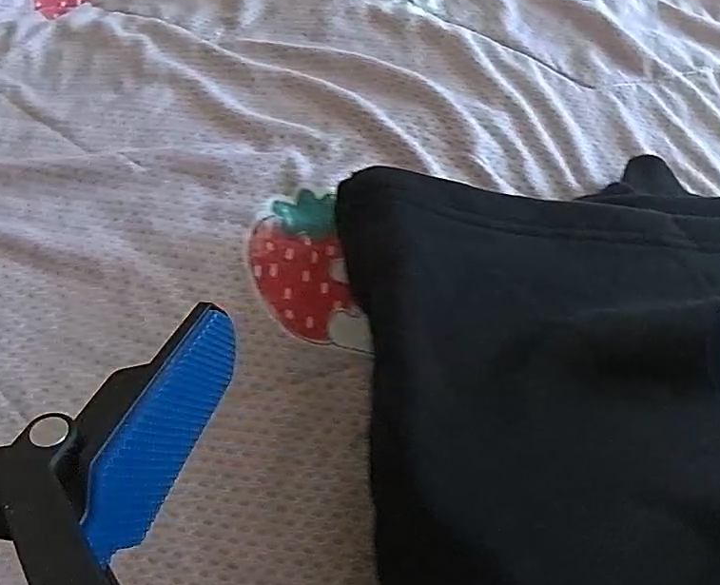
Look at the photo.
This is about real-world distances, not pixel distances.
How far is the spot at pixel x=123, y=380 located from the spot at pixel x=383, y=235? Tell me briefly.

Roughly 5.3 inches.

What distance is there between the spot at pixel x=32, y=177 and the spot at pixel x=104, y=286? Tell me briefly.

Approximately 3.0 inches.

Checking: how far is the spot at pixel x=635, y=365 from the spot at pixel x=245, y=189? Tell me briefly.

Roughly 7.0 inches in a straight line.

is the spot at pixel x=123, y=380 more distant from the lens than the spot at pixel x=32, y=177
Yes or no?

no

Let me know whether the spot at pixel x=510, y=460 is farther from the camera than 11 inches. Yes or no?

no

